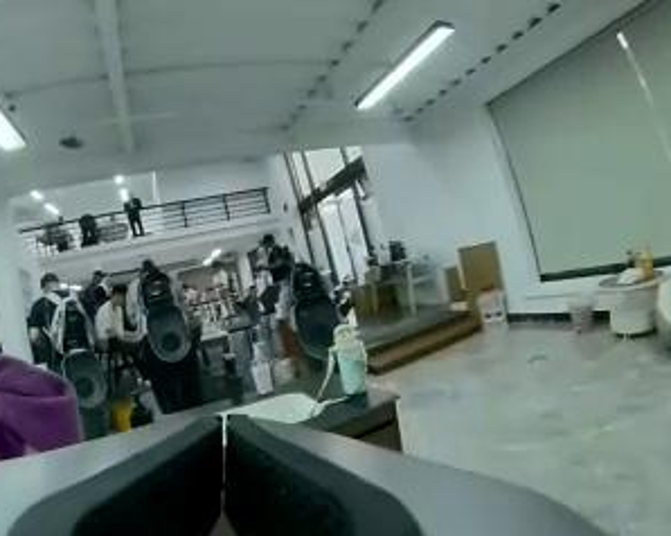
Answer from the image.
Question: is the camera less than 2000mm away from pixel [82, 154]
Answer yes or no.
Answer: no

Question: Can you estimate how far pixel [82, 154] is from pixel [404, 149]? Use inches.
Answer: ~170.7in

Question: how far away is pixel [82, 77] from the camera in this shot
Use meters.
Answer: ~1.746m

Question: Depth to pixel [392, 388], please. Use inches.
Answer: ~121.8in

